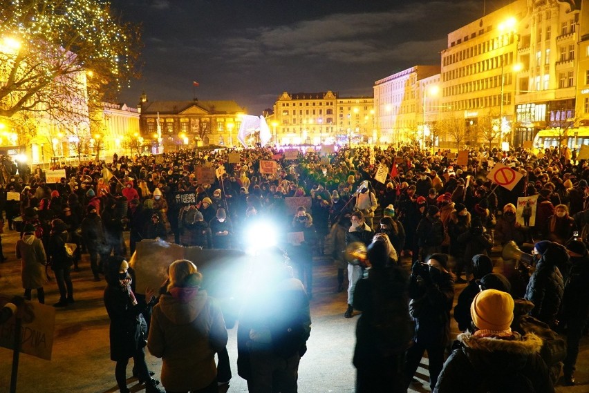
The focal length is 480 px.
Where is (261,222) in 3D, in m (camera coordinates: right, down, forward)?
(-0.78, 0.61, 11.32)

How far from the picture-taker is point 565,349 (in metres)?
3.16

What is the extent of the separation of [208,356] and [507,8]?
71850 mm

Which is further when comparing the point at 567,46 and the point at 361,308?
the point at 567,46

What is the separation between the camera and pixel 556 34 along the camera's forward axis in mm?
49781

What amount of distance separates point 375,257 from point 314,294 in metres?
4.96

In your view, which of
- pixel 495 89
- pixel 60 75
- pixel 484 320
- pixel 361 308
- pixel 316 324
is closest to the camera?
pixel 484 320

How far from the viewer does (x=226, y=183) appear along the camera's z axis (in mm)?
17297

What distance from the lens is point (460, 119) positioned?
72375 millimetres

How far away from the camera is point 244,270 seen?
6270mm

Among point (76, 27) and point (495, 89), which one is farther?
point (495, 89)

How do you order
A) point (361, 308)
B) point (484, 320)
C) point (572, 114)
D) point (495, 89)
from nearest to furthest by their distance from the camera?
1. point (484, 320)
2. point (361, 308)
3. point (572, 114)
4. point (495, 89)

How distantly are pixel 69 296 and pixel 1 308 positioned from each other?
447cm

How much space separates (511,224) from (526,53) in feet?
185

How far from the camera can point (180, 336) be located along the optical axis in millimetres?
3674

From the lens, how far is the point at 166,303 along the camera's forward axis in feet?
11.9

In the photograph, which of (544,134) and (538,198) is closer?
(538,198)

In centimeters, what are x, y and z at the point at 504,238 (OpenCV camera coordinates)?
(404, 81, 920)

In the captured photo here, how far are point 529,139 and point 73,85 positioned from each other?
50.5 meters

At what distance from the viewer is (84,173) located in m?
20.3

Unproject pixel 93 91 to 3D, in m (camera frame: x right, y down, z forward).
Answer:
(-6.26, -3.28, 14.90)

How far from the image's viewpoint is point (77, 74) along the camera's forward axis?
49.8ft

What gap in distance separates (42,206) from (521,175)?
1169cm
